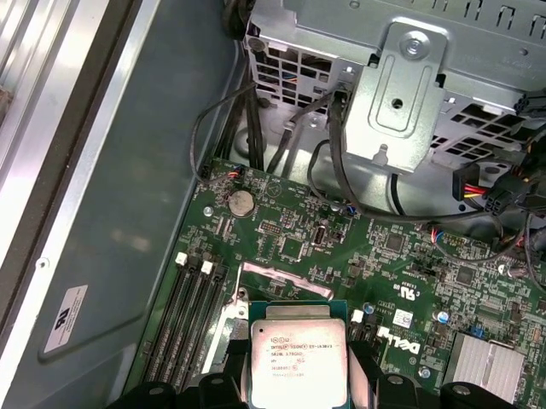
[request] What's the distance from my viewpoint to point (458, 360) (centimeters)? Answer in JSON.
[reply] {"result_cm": 24.3}
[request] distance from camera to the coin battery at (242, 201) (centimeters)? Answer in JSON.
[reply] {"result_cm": 26.5}
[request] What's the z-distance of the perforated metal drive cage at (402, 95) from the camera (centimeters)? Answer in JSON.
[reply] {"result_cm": 19.0}
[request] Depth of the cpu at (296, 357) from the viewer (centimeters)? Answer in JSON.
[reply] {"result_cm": 14.9}
